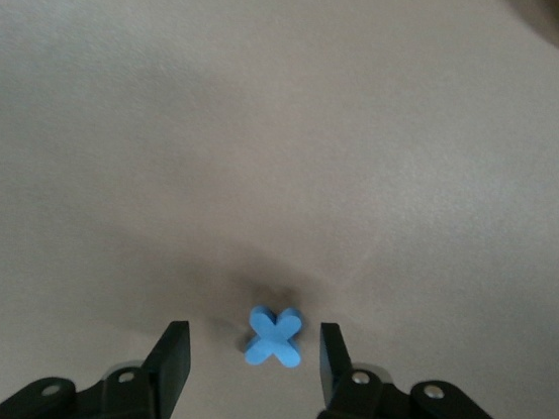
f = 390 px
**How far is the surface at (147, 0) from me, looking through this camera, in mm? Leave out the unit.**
148

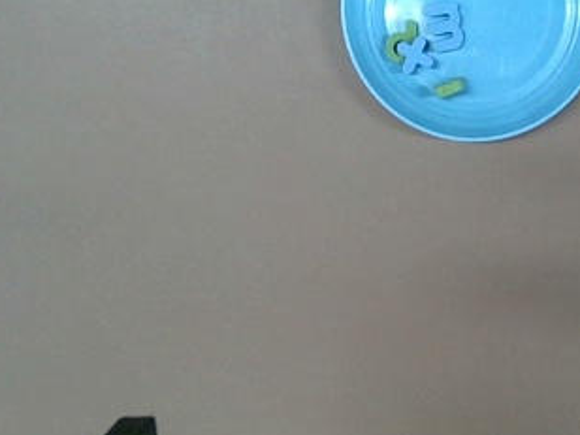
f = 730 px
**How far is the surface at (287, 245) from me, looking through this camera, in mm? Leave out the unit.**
611

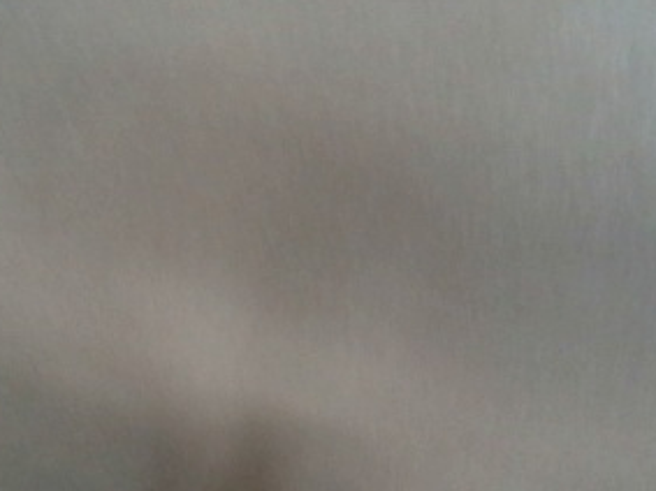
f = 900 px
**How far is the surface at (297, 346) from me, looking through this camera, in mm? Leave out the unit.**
144

